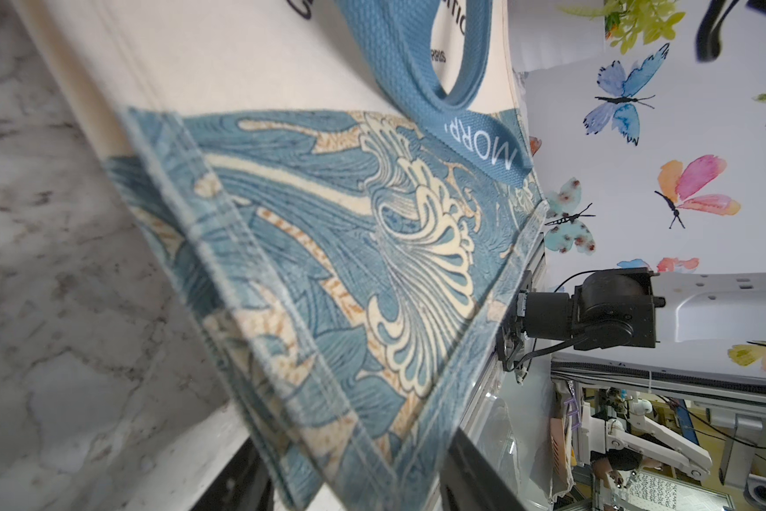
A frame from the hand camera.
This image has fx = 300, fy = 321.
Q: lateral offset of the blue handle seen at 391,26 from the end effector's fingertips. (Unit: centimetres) Looks like 1.2 cm right.
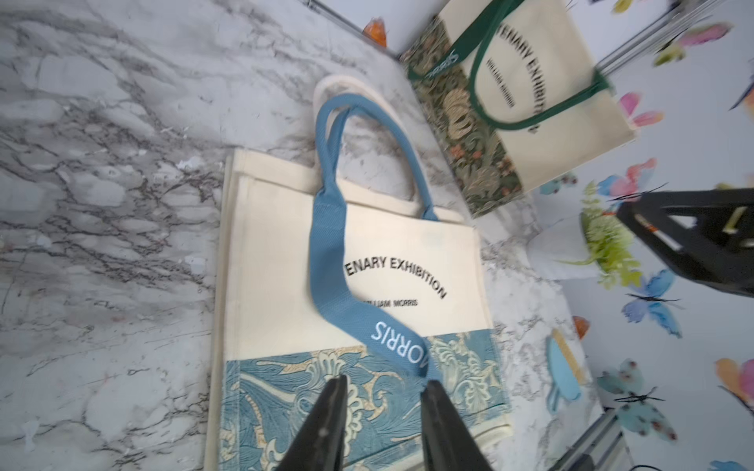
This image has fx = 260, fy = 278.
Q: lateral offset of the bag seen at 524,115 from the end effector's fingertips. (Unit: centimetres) Looks like 21.4 cm right.
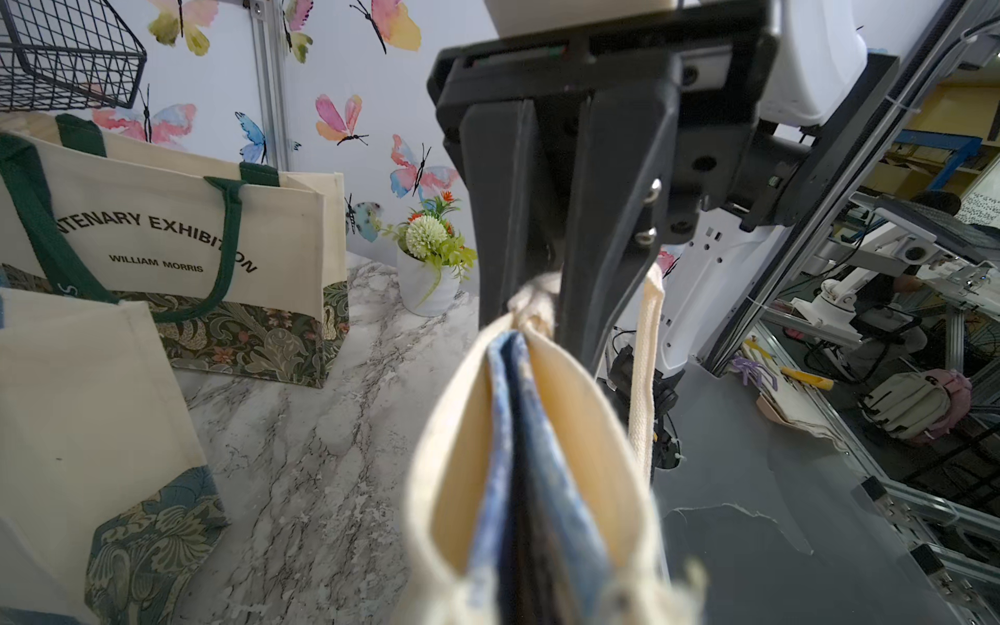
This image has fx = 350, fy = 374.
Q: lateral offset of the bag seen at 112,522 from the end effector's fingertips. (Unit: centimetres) Looks like 25.7 cm left.
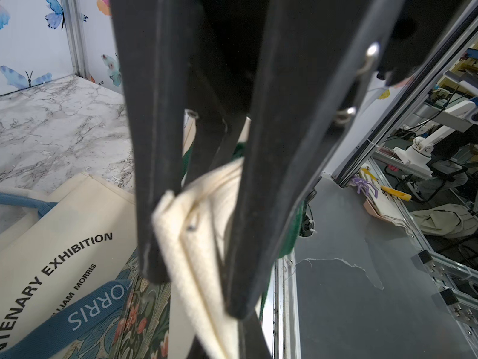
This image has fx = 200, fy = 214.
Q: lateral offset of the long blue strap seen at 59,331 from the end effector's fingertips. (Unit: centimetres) Looks like 19.7 cm left.
